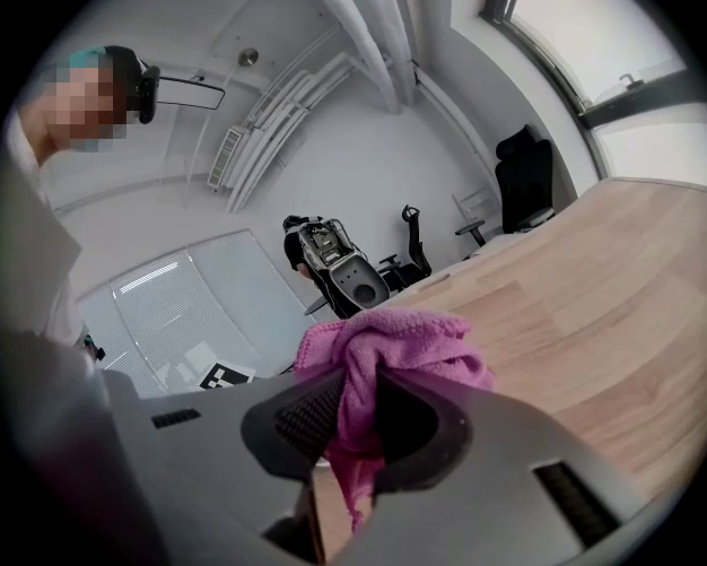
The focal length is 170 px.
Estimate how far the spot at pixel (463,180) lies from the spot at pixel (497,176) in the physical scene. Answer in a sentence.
The spot at pixel (497,176) and the spot at pixel (463,180) sit about 0.62 m from each other.
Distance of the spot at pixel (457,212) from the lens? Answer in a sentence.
The distance between the lens and the spot at pixel (457,212) is 1.59 m.
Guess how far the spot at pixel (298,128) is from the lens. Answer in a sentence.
The distance from the camera to the spot at pixel (298,128) is 1.83 m.
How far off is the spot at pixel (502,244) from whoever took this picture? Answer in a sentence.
The spot at pixel (502,244) appears at a camera distance of 0.75 m.
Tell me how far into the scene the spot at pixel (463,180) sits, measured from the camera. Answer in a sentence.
In camera coordinates, the spot at pixel (463,180) has a depth of 1.42 m.
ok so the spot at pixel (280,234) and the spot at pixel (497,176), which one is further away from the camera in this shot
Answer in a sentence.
Checking the spot at pixel (280,234) against the spot at pixel (497,176), the farther from the camera turns out to be the spot at pixel (280,234).
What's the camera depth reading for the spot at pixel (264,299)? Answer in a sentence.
The distance from the camera to the spot at pixel (264,299) is 2.32 m.
